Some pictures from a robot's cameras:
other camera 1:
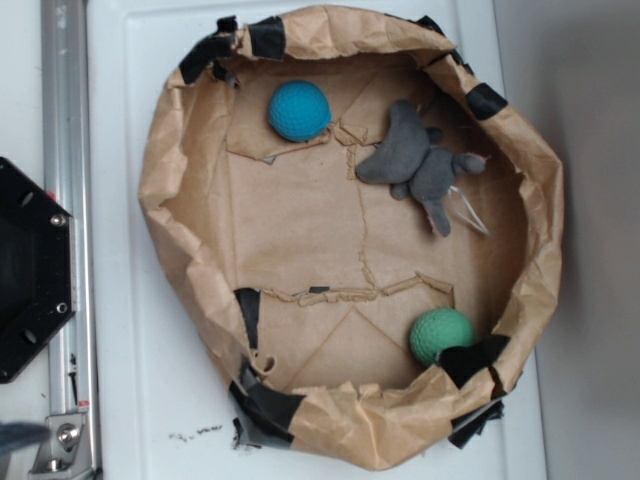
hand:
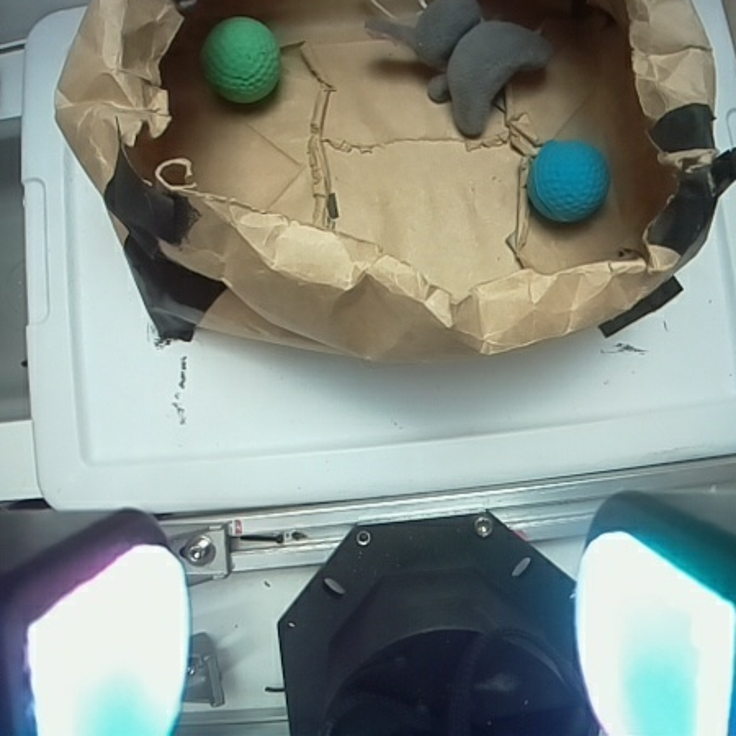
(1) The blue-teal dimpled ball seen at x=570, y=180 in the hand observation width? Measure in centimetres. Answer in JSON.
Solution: {"answer_cm": 4.0}
